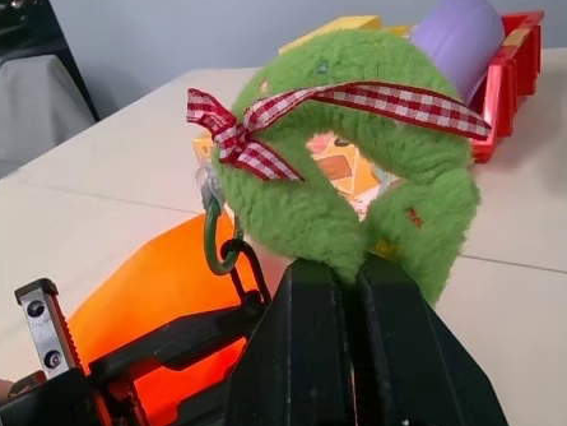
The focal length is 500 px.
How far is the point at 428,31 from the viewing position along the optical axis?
38.9 centimetres

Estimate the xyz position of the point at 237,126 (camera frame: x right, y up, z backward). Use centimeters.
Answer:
(-0.9, 1.6, -9.5)

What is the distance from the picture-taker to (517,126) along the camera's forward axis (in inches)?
17.52

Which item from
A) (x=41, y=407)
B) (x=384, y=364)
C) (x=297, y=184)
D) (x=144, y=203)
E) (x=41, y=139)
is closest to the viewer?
(x=384, y=364)

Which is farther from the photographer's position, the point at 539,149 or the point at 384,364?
the point at 539,149

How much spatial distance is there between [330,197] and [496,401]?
0.149 feet

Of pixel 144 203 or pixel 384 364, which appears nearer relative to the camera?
pixel 384 364

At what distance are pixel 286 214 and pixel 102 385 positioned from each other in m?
0.122

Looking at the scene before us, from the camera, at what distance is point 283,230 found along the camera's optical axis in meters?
0.091

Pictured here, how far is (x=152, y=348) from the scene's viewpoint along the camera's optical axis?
0.594 ft

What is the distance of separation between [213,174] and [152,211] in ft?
1.354

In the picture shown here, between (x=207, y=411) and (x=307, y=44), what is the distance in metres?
0.125

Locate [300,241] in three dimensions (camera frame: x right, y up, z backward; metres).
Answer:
(0.003, -0.005, -0.090)

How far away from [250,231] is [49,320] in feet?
0.356

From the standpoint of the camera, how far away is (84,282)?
1.367 feet

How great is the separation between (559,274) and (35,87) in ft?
3.628

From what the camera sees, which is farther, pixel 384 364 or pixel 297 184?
pixel 297 184

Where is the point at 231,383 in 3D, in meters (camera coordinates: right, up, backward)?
(-0.007, -0.023, -0.067)

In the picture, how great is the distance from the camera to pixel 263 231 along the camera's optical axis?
0.303 ft

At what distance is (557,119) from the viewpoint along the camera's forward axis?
439mm

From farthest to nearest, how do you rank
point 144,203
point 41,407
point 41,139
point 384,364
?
point 41,139 > point 144,203 > point 41,407 > point 384,364

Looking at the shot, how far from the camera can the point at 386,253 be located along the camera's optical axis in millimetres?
99

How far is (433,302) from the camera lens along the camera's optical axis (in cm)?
10.1
